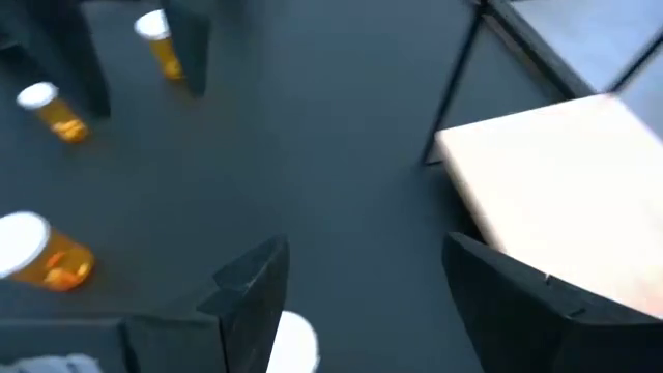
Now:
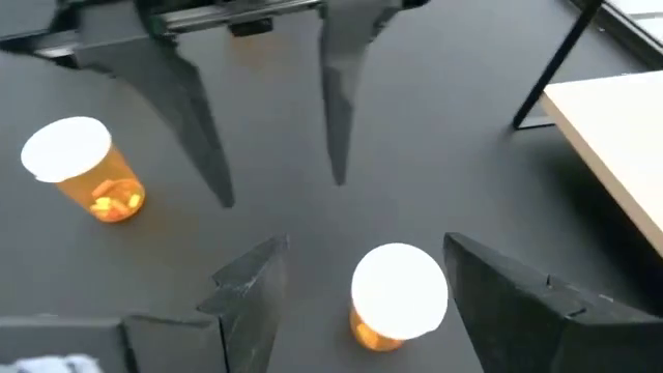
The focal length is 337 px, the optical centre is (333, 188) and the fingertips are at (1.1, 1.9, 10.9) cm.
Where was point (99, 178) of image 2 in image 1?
[50, 253]
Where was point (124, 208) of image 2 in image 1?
[74, 277]
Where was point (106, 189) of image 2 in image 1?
[57, 259]
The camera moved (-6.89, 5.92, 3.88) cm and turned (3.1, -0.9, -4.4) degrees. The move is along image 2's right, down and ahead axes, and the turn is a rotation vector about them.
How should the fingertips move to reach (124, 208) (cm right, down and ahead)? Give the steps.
Match in image 1: (74, 277)
Lens distortion: small
Corrected for the turn = (74, 277) rotated by (-3.1, 0.9, 4.4) degrees = (72, 275)
Parallax in y = 275 - 208 = 67 px
Pixels from centre = 275 - 188 = 87 px
Depth = (focal length * move down - pixels from centre * move ahead) / parallax = (337 * 5.92 - 87 * 3.88) / 67 = (1995.04 - 337.56) / 67 = 1657.48 / 67 = 24.7 cm
Right of the camera = (x - centre x) * depth / focal length = (124 - 333) * 24.7 / 337 = -15.3 cm
Down from the camera = (y - centre y) * depth / focal length = (208 - 188) * 24.7 / 337 = 1.5 cm
From the fingertips = (right, down, depth) - fingertips = (-15.3, 1.5, 24.7) - (1.1, 1.9, 10.9) = (-16.4, -0.4, 13.8) cm
Between the fingers? no
